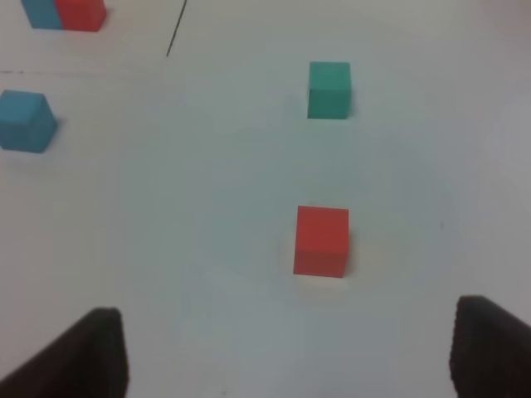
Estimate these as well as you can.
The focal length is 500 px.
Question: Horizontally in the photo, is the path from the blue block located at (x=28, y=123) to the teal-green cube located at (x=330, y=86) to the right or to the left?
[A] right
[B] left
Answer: [A] right

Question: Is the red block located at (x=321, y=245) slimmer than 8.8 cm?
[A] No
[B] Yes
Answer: [B] Yes

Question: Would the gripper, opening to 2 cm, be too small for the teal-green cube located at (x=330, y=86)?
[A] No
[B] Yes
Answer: [B] Yes

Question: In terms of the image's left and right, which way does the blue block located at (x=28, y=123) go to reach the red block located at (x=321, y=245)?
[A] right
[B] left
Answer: [A] right

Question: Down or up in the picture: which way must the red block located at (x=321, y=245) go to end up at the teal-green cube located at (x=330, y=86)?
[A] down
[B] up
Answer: [B] up

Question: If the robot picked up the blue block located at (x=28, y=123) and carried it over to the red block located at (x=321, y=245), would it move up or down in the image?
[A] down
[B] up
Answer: [A] down

